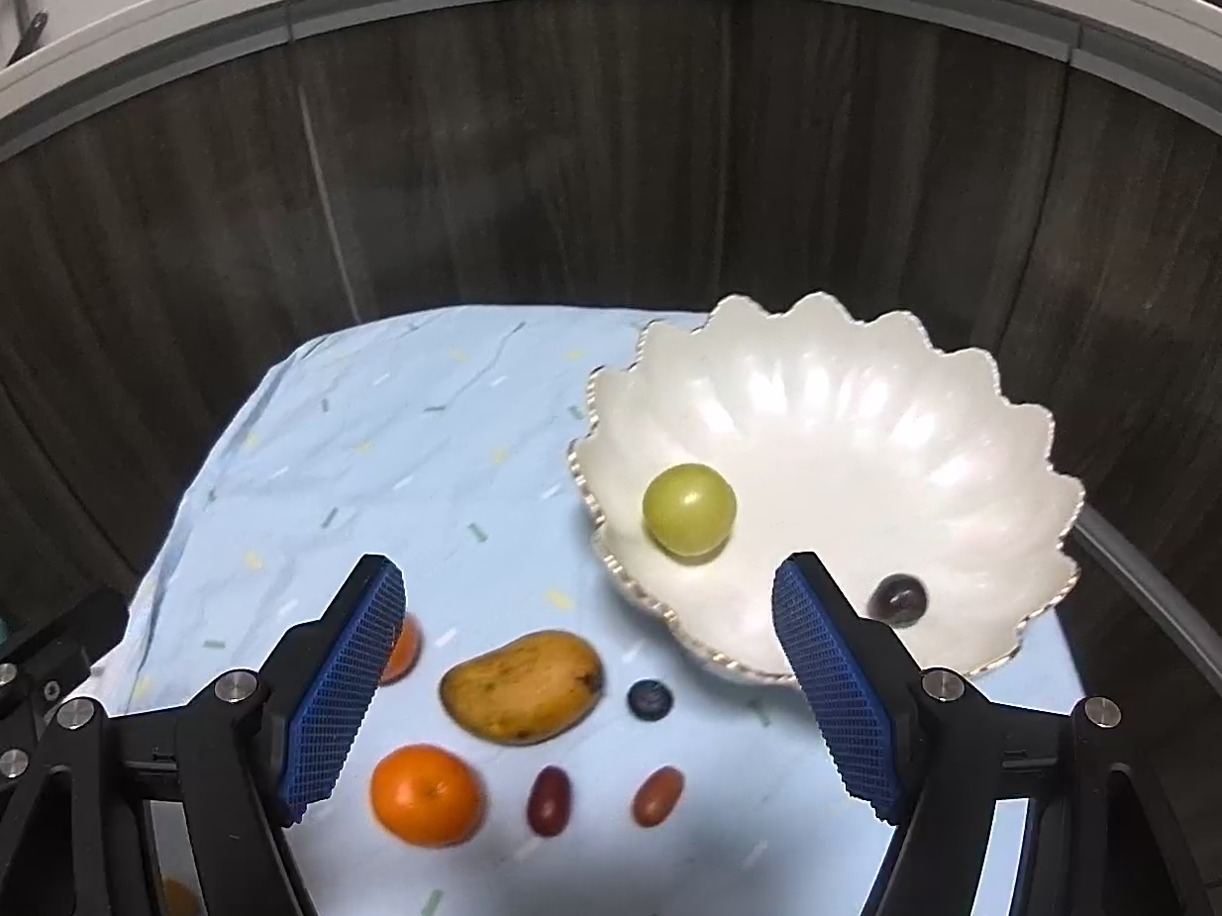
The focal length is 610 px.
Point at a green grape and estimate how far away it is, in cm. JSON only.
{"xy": [690, 509], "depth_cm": 29.1}
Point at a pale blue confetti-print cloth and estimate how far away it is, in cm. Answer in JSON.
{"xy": [416, 437], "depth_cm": 40.8}
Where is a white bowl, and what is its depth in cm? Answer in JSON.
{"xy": [877, 451], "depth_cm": 36.6}
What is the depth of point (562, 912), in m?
0.183
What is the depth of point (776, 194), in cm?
61.2
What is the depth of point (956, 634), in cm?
24.6
